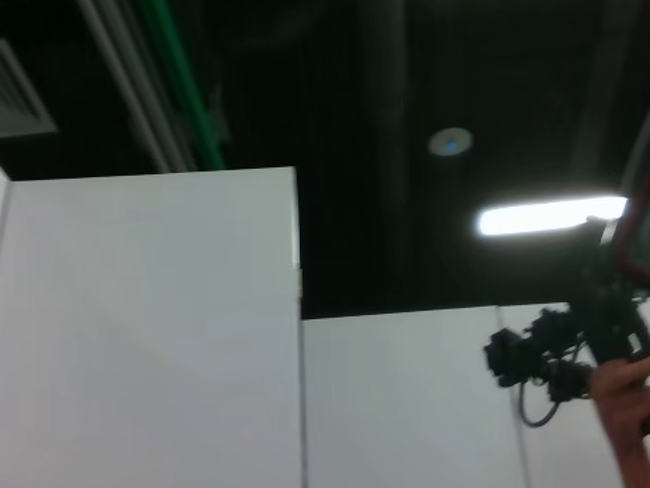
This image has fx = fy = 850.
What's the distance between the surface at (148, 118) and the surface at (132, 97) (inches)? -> 6.0
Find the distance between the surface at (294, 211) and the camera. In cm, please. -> 117.3
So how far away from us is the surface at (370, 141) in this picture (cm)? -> 434.0
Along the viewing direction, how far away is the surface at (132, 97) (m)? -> 3.098
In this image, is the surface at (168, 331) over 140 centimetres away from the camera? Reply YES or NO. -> NO
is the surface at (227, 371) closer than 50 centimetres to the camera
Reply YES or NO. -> NO
